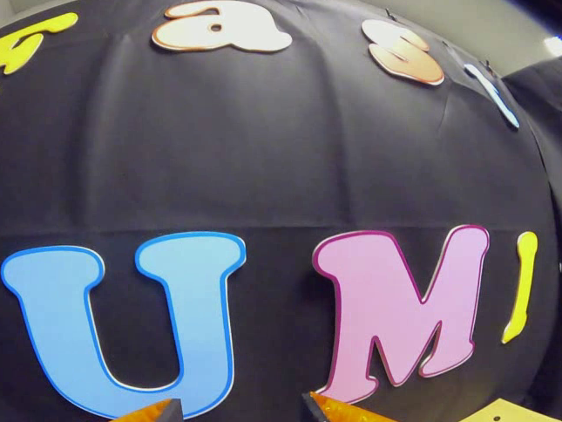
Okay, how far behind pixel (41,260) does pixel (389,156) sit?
approximately 0.146 m

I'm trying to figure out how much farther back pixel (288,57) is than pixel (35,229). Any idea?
approximately 0.125 m

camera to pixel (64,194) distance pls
approximately 0.267 m

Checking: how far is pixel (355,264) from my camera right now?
approximately 0.350 m

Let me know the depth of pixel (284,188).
approximately 0.341 m

